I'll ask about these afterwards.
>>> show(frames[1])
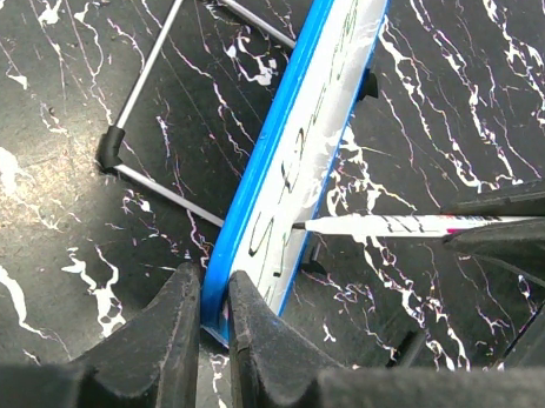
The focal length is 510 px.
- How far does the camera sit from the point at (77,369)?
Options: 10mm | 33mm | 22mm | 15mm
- 33mm
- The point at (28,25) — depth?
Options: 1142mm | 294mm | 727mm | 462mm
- 294mm
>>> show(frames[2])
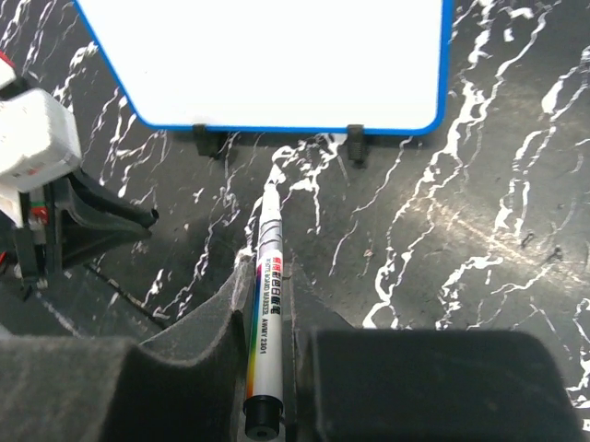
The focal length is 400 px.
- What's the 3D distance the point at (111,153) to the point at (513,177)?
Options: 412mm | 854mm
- 412mm
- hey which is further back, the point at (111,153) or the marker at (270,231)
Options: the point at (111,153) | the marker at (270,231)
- the point at (111,153)
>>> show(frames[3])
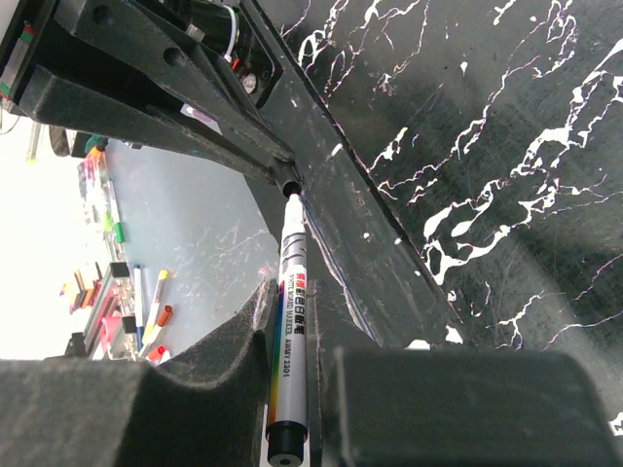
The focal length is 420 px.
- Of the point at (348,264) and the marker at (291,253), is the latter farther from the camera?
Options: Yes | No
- No
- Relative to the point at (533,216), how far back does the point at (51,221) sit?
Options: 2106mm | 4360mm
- 2106mm
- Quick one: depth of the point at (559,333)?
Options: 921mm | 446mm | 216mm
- 216mm
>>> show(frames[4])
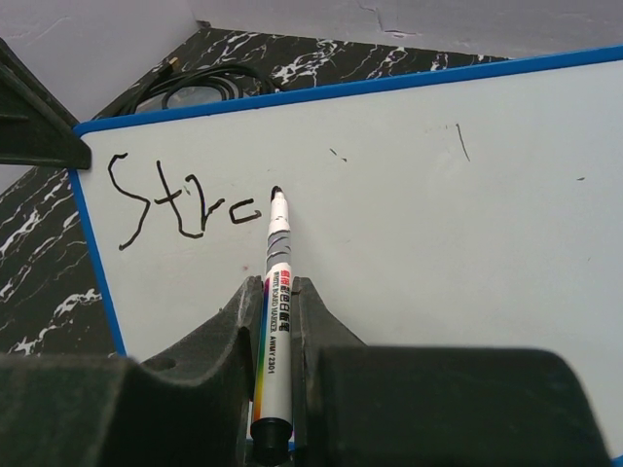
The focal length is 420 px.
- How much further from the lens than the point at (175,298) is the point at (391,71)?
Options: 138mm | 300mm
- 300mm
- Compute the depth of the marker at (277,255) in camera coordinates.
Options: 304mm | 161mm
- 161mm
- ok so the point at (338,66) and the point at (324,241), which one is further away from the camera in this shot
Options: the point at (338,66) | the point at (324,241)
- the point at (338,66)
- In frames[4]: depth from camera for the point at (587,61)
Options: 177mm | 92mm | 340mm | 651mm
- 177mm
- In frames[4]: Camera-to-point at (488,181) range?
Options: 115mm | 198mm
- 198mm
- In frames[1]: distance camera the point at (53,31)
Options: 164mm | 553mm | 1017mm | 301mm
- 301mm
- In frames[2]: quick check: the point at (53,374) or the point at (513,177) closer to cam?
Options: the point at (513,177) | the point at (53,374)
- the point at (53,374)
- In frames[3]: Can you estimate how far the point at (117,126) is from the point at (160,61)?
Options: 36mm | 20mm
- 36mm
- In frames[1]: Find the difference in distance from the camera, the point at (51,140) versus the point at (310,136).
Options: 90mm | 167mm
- 90mm
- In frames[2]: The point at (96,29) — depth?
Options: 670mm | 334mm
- 334mm
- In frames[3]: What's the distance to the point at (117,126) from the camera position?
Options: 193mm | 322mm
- 193mm
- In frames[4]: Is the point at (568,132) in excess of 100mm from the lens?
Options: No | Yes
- Yes
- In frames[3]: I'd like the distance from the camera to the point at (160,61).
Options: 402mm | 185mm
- 185mm
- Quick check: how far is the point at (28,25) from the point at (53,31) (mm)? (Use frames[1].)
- 14mm.
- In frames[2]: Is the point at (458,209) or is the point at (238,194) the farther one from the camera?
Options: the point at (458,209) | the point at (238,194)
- the point at (238,194)
